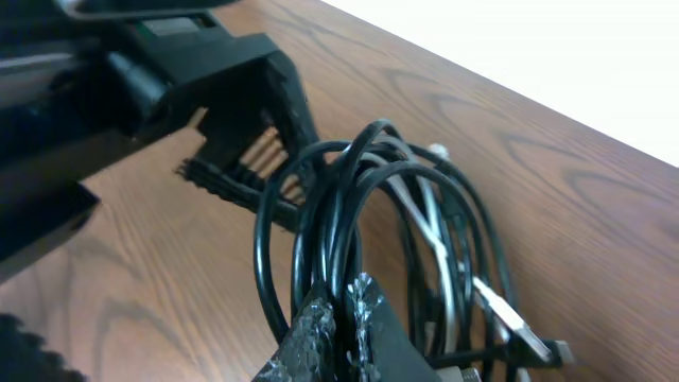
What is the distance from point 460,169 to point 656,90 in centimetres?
23.4

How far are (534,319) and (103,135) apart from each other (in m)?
0.34

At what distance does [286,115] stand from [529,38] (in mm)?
461

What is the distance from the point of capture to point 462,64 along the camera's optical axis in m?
0.55

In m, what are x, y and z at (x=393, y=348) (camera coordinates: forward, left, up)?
(0.062, -0.010, -0.029)

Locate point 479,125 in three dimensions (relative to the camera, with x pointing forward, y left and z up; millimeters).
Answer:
(460, -191, 86)

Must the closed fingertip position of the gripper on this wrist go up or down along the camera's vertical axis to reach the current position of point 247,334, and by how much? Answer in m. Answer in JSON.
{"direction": "down", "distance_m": 0.091}

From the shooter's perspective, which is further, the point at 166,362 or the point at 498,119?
the point at 498,119

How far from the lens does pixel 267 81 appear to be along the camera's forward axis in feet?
0.42

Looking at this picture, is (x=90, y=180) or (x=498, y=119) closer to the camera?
(x=90, y=180)

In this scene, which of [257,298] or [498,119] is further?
[498,119]

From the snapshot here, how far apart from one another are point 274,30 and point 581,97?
0.50m

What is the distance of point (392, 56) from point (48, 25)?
21.64 inches

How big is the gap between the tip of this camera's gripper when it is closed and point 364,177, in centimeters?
4.6

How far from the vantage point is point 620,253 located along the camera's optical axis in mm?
342

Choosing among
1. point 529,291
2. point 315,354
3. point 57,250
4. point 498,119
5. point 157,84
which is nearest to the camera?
point 315,354

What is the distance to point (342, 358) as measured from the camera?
62mm

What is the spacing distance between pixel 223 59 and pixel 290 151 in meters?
0.04

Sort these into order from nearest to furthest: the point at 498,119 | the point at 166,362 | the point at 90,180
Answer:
the point at 166,362 < the point at 90,180 < the point at 498,119

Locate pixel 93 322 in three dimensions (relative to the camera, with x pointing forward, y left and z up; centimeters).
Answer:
(30.6, 21.8, -11.9)

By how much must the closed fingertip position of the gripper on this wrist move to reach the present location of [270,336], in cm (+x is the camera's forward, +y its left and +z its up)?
(20.2, 5.7, -9.3)

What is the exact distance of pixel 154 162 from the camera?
16.70 inches

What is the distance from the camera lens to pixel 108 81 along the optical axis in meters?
0.09

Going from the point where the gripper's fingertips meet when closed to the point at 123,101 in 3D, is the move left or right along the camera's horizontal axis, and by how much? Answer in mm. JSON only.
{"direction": "left", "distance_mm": 54}

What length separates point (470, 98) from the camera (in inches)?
19.54

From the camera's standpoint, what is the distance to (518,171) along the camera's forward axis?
40.9 centimetres

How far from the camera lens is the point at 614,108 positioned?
0.43 m
